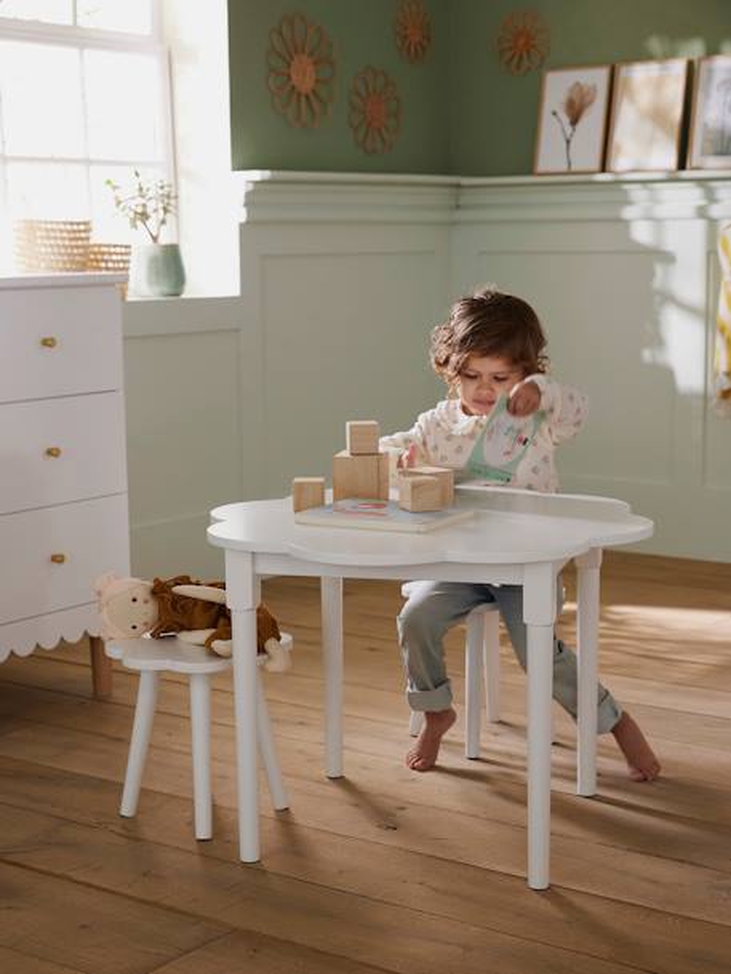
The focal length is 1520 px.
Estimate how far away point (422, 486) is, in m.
2.494
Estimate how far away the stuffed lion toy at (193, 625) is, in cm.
256.2
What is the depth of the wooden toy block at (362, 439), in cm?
254.3
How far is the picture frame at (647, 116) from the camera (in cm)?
474.6
